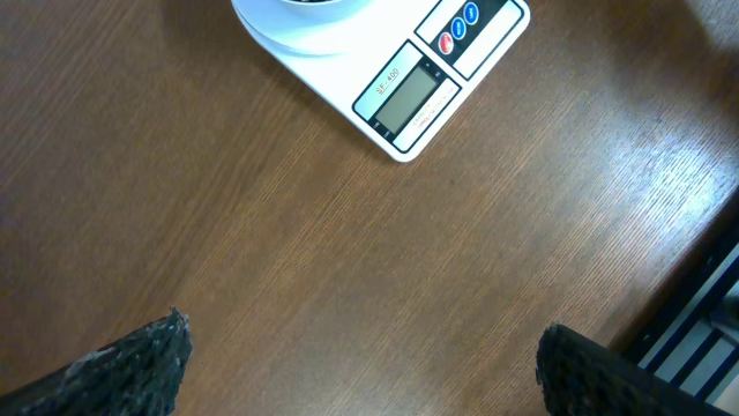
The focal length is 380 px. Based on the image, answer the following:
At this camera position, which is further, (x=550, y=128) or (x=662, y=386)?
(x=550, y=128)

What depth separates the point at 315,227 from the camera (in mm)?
309

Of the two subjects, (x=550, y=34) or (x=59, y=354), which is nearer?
(x=550, y=34)

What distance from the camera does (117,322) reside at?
0.320 metres

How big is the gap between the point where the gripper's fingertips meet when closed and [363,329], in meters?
0.223

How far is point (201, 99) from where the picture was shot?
313 mm

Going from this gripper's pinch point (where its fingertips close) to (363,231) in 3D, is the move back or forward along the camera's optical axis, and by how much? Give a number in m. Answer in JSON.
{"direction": "forward", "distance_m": 0.211}

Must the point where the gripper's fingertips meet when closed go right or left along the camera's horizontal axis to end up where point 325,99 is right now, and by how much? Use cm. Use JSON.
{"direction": "left", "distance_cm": 3.4}

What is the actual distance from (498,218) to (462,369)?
0.411 feet

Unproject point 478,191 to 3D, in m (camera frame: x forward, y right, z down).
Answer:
(0.301, 0.087, -0.014)

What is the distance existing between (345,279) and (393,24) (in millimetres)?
200

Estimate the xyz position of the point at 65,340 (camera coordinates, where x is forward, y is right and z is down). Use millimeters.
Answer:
(324, -266, 115)

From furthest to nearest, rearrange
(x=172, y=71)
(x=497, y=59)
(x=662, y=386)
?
1. (x=172, y=71)
2. (x=497, y=59)
3. (x=662, y=386)

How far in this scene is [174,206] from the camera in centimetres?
31.6

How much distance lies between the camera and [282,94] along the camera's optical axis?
30.9 centimetres

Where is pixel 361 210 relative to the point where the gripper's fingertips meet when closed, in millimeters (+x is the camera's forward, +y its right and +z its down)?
(211, -6, -32)

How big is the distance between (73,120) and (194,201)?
0.129 meters

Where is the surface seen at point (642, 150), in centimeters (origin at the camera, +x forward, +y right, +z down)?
(29.3, 21.5, -4.6)

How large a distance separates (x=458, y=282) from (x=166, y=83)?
0.295 metres

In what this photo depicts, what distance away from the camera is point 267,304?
31.2cm

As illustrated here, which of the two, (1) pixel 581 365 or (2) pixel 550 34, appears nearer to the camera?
(1) pixel 581 365

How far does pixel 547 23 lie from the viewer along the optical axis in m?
0.295

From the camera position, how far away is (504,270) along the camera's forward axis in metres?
0.301

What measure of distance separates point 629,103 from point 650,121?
0.071 feet

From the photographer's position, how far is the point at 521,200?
0.299 metres

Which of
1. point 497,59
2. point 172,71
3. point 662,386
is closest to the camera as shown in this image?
point 662,386

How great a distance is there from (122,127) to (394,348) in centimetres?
29.5
